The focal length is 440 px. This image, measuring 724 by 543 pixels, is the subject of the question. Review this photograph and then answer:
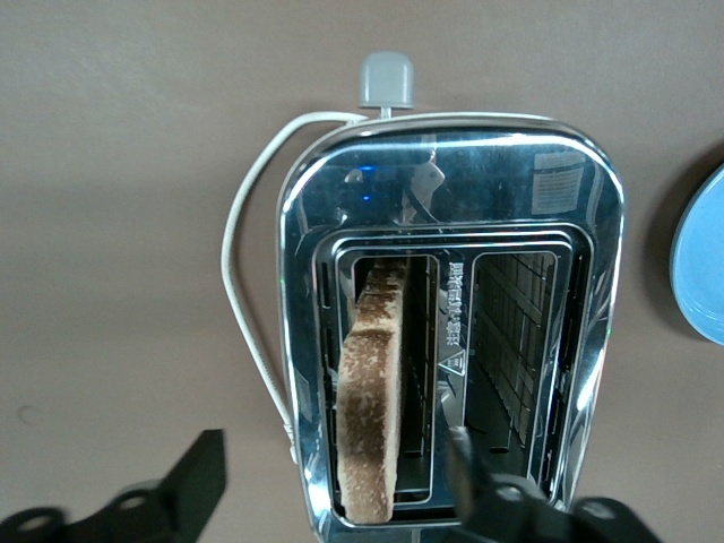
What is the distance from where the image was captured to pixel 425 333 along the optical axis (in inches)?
8.15

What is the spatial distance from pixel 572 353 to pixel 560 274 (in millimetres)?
42

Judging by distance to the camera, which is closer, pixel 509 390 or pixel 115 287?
pixel 509 390

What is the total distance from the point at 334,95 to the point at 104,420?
372 mm

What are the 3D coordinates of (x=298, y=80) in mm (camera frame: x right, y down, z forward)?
(-51, -147, 328)

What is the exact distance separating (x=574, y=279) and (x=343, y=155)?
0.114 meters

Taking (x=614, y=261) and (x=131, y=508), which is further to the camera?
(x=614, y=261)

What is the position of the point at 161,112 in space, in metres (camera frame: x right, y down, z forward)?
(-0.156, -0.125, 0.332)

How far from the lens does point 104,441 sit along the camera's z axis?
0.431 metres

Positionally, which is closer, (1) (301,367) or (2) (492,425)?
(1) (301,367)

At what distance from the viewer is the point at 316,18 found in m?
0.315

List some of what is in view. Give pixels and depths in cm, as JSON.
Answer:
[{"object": "toasted bread slice", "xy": [373, 401], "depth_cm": 16.3}]

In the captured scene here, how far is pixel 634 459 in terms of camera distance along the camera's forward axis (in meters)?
0.461

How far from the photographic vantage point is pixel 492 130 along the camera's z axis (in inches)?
6.76

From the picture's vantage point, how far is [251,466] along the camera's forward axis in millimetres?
447

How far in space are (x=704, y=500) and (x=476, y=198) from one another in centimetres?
52.8

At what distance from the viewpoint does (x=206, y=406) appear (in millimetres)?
421

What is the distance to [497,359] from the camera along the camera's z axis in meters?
0.243
